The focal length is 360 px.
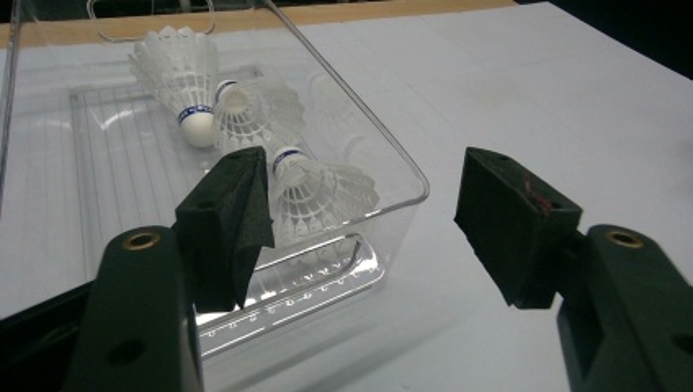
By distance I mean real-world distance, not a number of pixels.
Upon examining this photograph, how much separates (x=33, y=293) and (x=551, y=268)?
0.744 feet

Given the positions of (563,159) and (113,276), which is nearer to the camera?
(113,276)

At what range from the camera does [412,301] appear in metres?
0.202

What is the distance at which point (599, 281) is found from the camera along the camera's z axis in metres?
0.065

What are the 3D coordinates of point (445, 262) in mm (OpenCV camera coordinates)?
(62, 41, 224)

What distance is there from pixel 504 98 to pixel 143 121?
1.126 ft

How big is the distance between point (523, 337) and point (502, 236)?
14.2cm

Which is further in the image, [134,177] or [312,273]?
[134,177]

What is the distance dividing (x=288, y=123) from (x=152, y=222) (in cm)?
11.1

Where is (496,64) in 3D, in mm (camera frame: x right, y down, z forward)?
(180, -160, 426)

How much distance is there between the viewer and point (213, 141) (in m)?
0.247

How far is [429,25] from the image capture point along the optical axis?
47.7 cm

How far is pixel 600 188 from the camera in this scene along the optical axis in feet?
0.975

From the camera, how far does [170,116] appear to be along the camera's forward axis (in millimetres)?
280

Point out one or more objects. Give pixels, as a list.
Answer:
- tray [360,111]

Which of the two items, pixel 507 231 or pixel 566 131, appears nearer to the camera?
pixel 507 231

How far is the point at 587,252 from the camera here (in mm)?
72

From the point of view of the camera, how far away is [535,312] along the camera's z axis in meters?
0.209
